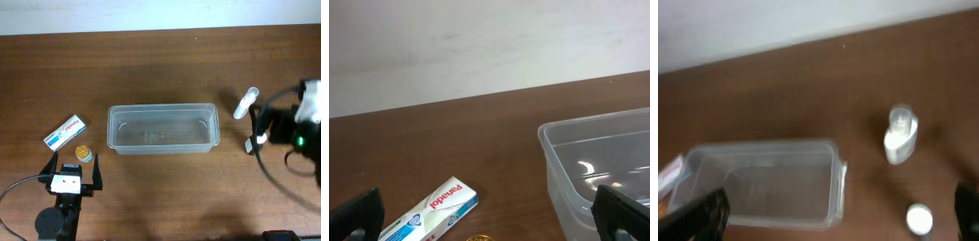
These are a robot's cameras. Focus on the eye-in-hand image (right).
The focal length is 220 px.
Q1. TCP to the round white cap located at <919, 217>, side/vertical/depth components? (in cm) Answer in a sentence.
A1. I'd say 10.3 cm to the right, 14.1 cm down and 11.3 cm forward.

